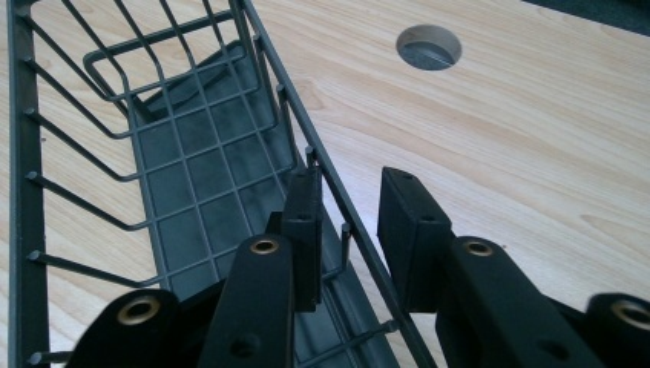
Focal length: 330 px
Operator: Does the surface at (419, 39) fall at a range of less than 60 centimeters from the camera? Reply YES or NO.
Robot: YES
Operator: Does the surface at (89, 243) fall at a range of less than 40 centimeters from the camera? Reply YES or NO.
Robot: YES
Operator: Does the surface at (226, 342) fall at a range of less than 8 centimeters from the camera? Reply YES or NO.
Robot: YES
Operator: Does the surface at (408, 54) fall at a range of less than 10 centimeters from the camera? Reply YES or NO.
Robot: NO
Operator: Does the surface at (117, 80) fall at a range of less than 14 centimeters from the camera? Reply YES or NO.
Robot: NO
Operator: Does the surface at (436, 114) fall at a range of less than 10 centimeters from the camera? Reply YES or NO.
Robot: NO
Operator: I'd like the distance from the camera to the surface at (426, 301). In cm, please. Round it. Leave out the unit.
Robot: 8
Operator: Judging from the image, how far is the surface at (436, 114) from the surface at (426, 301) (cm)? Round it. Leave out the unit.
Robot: 17
